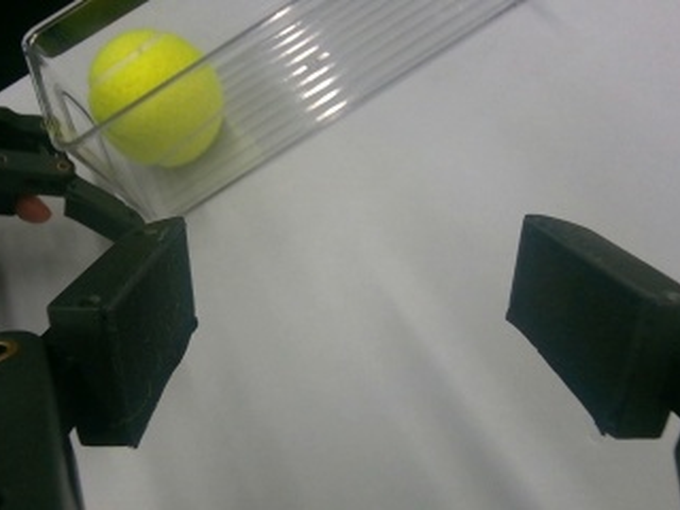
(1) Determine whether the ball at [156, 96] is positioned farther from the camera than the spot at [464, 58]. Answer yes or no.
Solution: no
